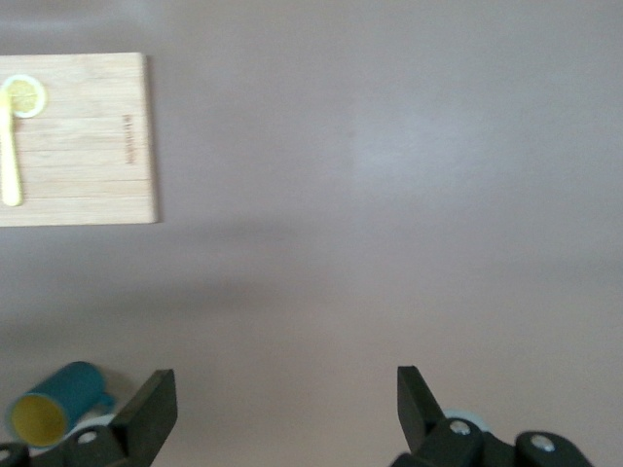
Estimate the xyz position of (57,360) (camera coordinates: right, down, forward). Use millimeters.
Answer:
(-407, 200, 593)

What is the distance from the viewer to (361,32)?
51.9 cm

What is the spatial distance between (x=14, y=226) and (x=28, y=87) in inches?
8.11

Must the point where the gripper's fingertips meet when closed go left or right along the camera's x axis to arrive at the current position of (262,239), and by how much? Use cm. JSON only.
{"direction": "left", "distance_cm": 6.6}

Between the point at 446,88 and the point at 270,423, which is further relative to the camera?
the point at 270,423

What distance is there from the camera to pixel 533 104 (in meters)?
0.53

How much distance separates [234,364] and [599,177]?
610mm

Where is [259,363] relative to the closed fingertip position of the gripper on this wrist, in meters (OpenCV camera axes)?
(-0.075, 0.141, 0.425)

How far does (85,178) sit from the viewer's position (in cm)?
53.8

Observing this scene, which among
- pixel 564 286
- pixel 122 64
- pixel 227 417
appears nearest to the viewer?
pixel 122 64

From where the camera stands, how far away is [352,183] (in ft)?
1.80

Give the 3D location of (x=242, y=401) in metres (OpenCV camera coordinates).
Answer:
(-0.113, 0.266, 0.598)

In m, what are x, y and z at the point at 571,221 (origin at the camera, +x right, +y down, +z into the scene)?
(0.378, -0.020, 0.546)

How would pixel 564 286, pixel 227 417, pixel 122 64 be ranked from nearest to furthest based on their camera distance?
pixel 122 64 < pixel 564 286 < pixel 227 417

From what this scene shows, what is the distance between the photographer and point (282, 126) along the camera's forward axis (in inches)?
21.24

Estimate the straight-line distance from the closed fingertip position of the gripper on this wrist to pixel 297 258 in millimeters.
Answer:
402

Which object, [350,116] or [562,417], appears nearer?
[350,116]

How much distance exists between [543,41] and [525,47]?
1.01 inches

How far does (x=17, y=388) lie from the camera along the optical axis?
0.60 meters

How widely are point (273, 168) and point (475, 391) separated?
18.29 inches

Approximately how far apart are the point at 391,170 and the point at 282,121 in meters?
0.17

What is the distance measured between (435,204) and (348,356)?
0.871 feet

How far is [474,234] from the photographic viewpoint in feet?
1.81

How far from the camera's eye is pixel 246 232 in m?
0.56

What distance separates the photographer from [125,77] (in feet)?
1.70

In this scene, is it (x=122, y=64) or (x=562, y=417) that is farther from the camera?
(x=562, y=417)

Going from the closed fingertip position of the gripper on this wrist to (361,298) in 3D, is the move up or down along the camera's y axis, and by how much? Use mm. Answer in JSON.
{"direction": "down", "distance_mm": 36}
